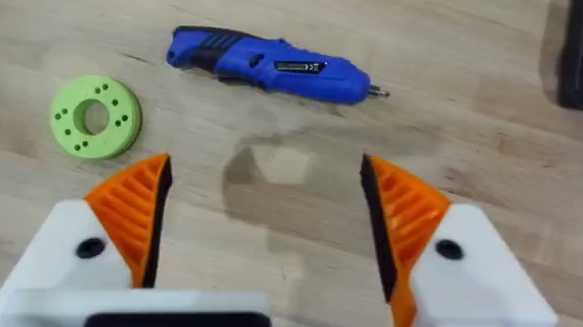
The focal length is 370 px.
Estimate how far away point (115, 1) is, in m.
0.40
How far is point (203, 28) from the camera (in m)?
0.38
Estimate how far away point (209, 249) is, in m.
0.40
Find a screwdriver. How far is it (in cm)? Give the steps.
Pixel: (271, 66)
Opposite edges: (171, 44), (371, 84)
Size in the image = √((371 - 171)² + (84 - 44)²) = 204 px
True size ≈ 20.2 cm
Depth = focal length · true size / size in the image = 370 · 20.2 / 204 = 36.6 cm
